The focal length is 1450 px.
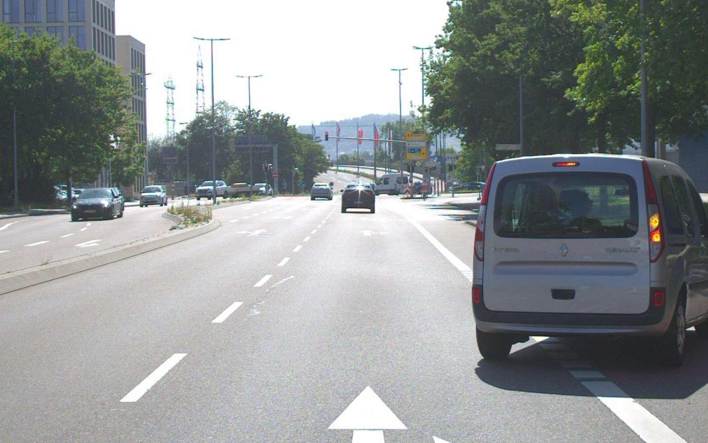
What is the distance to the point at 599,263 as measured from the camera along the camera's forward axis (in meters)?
11.7

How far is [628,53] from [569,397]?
27.6 meters

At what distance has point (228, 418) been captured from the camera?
31.4ft

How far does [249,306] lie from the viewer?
60.0ft

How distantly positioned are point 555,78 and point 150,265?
38753mm

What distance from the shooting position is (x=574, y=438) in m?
8.91

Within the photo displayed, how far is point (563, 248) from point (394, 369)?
174cm

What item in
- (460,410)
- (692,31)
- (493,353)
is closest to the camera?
(460,410)

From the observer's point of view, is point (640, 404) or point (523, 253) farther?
point (523, 253)

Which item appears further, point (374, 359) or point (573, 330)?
point (374, 359)

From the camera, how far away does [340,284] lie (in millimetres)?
22545

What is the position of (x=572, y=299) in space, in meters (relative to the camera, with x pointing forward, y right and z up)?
(11.85, 1.78, -0.63)

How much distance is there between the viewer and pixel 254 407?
393 inches

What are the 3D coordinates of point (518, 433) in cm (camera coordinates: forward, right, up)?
(895, 101, -130)

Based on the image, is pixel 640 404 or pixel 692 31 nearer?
pixel 640 404

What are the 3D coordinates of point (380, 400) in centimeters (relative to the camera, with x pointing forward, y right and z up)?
(1035, 19, -126)

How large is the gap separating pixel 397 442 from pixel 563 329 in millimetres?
3525

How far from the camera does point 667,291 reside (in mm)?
11637

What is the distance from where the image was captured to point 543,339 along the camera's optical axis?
41.5 ft

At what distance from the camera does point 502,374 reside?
38.9ft

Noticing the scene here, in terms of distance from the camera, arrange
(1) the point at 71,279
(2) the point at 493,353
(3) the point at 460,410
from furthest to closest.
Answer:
(1) the point at 71,279, (2) the point at 493,353, (3) the point at 460,410

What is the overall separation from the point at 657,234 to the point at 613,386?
1.32 m

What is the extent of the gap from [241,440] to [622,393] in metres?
3.29
